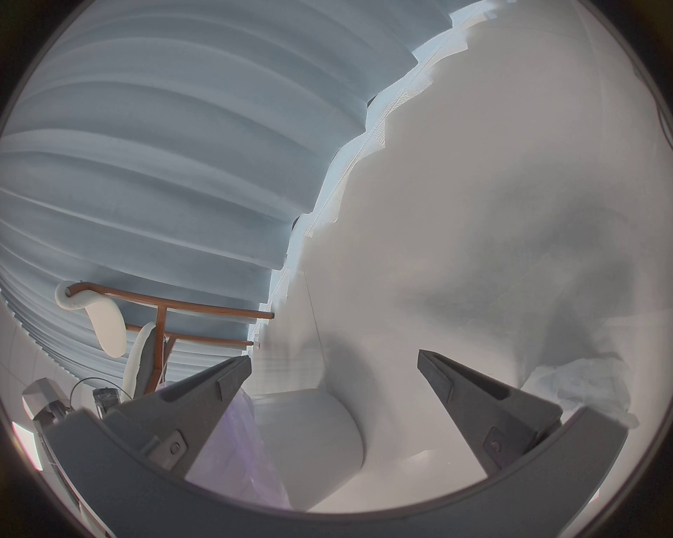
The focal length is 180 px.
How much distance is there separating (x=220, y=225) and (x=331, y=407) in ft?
1.663

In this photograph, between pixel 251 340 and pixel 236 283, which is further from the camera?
pixel 251 340

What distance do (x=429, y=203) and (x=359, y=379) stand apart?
278 mm

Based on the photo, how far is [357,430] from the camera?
0.208 metres

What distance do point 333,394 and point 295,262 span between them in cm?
40.8

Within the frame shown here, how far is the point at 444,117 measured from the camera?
221 millimetres

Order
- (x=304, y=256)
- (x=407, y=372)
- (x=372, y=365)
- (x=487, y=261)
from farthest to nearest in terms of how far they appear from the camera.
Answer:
(x=304, y=256) → (x=372, y=365) → (x=407, y=372) → (x=487, y=261)

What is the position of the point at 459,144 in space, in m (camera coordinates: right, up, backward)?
(0.177, 0.179, -0.197)

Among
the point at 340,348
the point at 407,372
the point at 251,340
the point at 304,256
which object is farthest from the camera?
the point at 251,340

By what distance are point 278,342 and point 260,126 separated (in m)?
0.611

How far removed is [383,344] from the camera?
0.775 ft

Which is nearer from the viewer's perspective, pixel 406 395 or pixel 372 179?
pixel 406 395

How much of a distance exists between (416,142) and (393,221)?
160 mm

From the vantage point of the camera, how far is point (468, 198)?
181mm

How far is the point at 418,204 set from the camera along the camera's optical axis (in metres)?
0.243

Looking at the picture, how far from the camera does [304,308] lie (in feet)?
1.516

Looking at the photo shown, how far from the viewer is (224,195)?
1.278ft

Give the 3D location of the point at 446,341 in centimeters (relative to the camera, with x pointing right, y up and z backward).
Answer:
(11.8, -7.7, -16.8)

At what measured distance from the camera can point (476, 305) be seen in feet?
0.501

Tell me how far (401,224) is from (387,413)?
0.269 metres

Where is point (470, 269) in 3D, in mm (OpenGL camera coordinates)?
(143, 0, -167)

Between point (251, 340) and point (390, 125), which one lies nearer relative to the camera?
point (390, 125)

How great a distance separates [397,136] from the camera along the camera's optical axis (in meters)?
0.315
